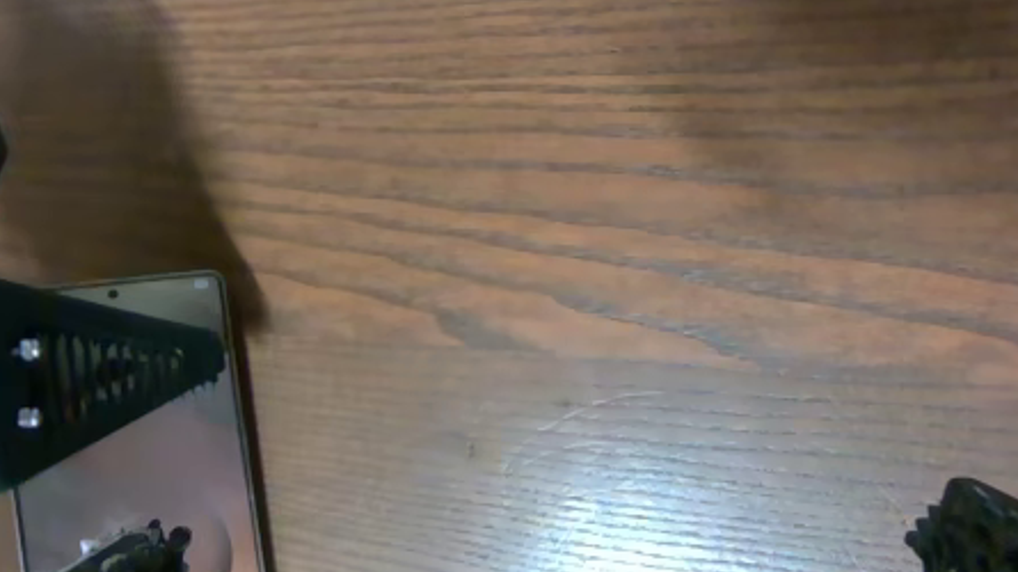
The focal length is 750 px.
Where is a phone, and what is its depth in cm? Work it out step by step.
Location: (163, 472)
Edges: (16, 513), (252, 480)
Size in the image = sqrt((252 - 16)^2 + (513 - 480)^2) = 238 px
Real size: about 9.3 cm
Depth = focal length * real size / size in the image = 750 * 9.3 / 238 = 29.3 cm
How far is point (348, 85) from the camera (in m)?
0.275
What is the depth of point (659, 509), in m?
0.238
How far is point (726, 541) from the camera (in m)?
0.231
